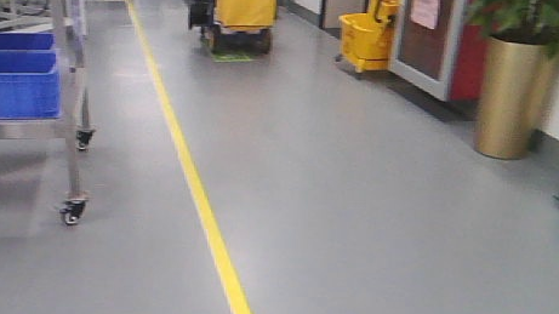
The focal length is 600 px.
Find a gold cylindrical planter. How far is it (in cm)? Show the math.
Position in the image: (519, 69)
Edges: (505, 158), (523, 44)
Size in pixels = sqrt((523 - 505)^2 + (158 - 44)^2) = 115 px
True size: about 53.2 cm
Distance = focal length * true size / size in pixels = 600 * 53.2 / 115 = 277.6 cm
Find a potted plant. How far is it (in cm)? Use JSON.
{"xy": [532, 5], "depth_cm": 259.8}
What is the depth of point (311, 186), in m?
2.578
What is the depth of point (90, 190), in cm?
247.8
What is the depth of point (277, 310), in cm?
178.9
